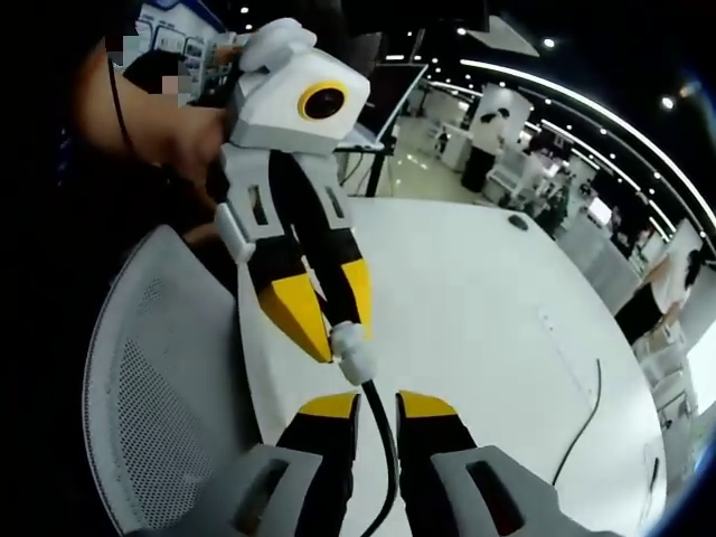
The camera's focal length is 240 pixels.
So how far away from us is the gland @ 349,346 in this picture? about 11.1cm
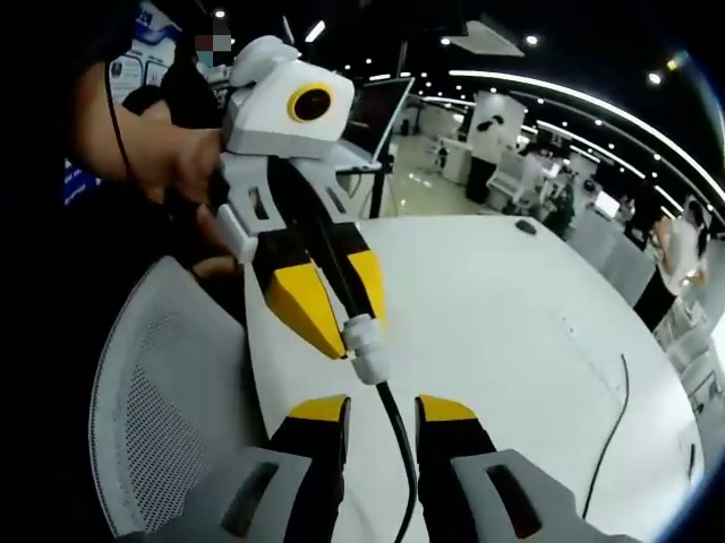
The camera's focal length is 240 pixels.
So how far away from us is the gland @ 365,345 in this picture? about 10.6cm
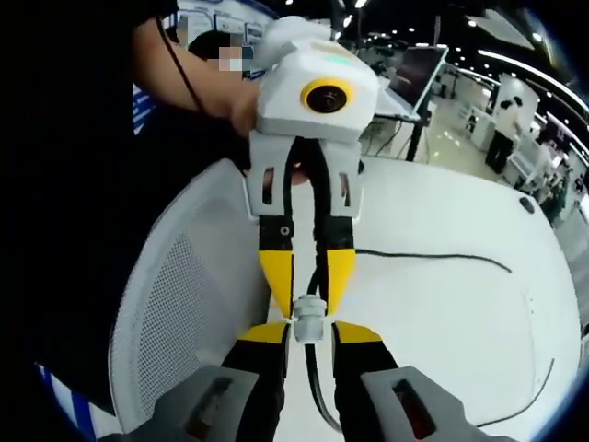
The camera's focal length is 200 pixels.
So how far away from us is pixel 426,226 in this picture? about 35.1cm
